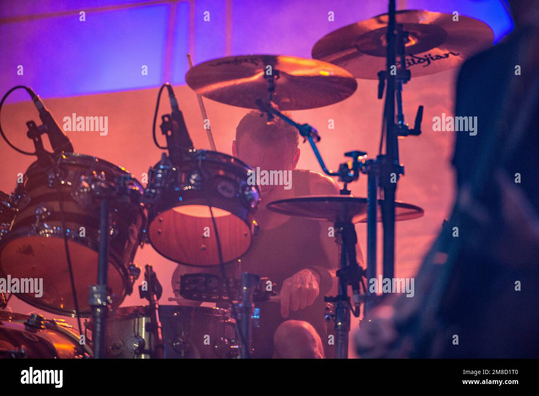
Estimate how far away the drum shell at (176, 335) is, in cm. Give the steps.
Opposite edges: (106, 334), (236, 334)
True size across the view ~ 30.8 cm
Size in the image = 236 - 106 = 130 px
Focal length ~ 1820 px
Depth = focal length * true size / size in the image = 1820 * 30.8 / 130 = 431.2 cm
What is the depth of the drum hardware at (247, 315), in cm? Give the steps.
Opposite edges: (251, 273), (244, 358)
True size across the view ~ 20.0 cm
Size in the image = sqrt((251 - 244)**2 + (358 - 273)**2) = 85 px
Depth = focal length * true size / size in the image = 1820 * 20.0 / 85 = 428.2 cm
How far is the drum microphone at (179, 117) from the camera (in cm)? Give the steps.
Opposite edges: (166, 84), (189, 149)
True size across the view ~ 16.4 cm
Size in the image = sqrt((189 - 166)**2 + (149 - 84)**2) = 69 px
Depth = focal length * true size / size in the image = 1820 * 16.4 / 69 = 432.6 cm
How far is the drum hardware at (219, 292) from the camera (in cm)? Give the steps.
Opposite edges: (179, 285), (277, 293)
True size across the view ~ 23.2 cm
Size in the image = sqrt((277 - 179)**2 + (293 - 285)**2) = 98 px
Depth = focal length * true size / size in the image = 1820 * 23.2 / 98 = 430.9 cm
